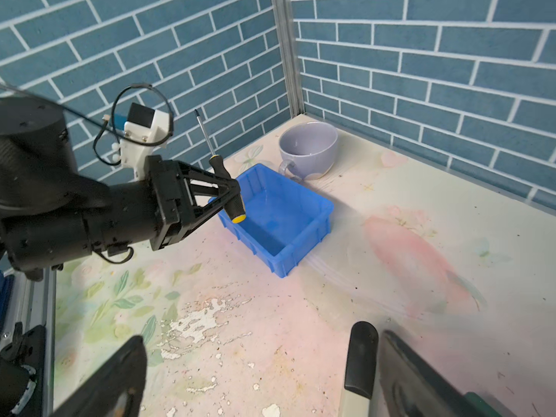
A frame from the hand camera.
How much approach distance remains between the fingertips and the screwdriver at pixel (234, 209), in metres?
Approx. 0.170 m.
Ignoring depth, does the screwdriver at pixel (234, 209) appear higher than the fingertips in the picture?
Yes.
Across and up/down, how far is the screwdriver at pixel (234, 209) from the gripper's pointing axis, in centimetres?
Shift 2.5 cm to the left and 4.5 cm down.
